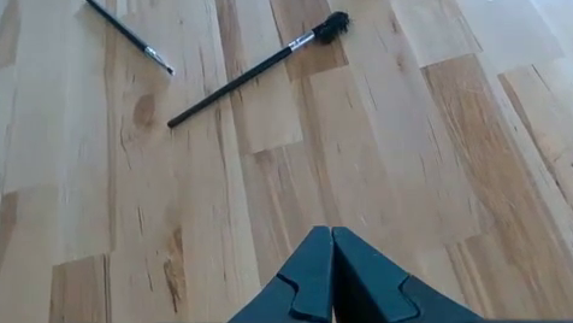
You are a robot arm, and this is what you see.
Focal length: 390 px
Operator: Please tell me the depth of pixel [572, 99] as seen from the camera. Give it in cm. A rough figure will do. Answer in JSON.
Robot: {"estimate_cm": 23}
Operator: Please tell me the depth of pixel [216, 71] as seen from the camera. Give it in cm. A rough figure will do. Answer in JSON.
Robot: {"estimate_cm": 29}
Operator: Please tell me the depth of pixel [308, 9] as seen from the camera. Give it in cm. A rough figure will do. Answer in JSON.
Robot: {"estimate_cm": 30}
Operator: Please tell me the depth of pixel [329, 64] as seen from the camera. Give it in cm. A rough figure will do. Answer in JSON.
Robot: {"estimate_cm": 28}
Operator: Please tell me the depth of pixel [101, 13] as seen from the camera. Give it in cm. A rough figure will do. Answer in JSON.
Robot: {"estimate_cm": 35}
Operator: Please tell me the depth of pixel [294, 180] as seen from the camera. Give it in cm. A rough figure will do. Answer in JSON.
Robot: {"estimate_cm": 24}
